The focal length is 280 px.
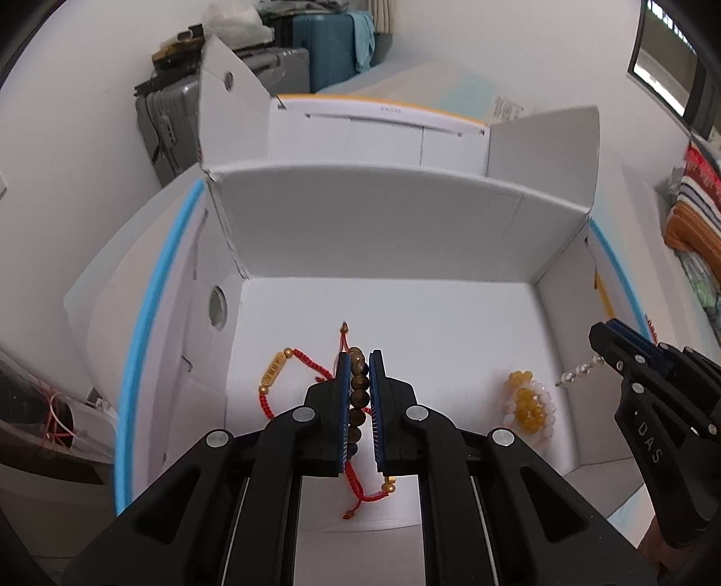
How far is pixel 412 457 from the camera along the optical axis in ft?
0.21

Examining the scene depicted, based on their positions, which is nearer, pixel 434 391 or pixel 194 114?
pixel 434 391

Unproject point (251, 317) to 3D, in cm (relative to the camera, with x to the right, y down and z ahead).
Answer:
(-9.3, 1.9, 23.1)

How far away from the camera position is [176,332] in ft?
0.40

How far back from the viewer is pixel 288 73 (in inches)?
21.28

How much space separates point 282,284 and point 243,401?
4.40 inches

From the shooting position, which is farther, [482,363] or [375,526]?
[482,363]

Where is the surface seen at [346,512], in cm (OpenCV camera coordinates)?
(-0.8, 15.5, 15.4)

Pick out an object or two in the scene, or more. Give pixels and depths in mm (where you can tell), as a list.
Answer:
- yellow-and-pale-pink bead bracelet (530, 406)
- brown wooden bead bracelet (358, 397)
- red cord bracelet (304, 358)
- white box (383, 226): 209 mm

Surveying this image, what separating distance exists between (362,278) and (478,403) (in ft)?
0.51

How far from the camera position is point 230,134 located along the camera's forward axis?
0.617 ft

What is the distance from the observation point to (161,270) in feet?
0.37

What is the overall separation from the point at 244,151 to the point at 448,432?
280mm

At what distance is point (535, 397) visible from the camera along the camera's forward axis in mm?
203

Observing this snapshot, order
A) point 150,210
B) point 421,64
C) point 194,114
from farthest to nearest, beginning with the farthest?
point 421,64 > point 194,114 > point 150,210

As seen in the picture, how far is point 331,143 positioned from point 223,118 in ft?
0.68

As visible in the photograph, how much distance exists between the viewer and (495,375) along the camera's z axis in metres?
0.22

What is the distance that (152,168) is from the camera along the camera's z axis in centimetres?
56.2
